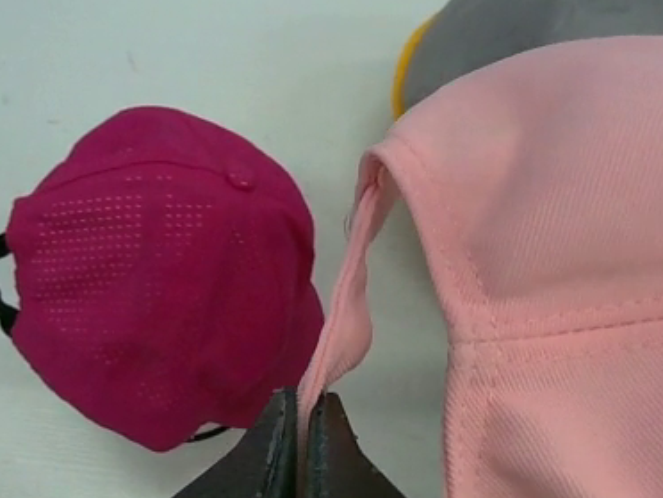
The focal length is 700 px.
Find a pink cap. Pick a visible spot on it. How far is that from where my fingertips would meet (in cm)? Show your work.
Where the fingertips would meet: at (313, 403), depth ≈ 14.9 cm
Pink cap: at (159, 247), depth ≈ 30.6 cm
Forward = object depth - fingertip depth = 30.6 - 14.9 = 15.7 cm
Right of the fingertips ≈ -7.2 cm
Down from the fingertips ≈ -5.0 cm
Straight-line distance = √(forward² + right² + down²) = √(15.7² + (-7.2)² + (-5.0)²) = 18.0 cm
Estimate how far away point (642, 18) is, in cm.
40.2
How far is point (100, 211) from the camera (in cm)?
30.6
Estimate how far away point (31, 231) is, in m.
0.315
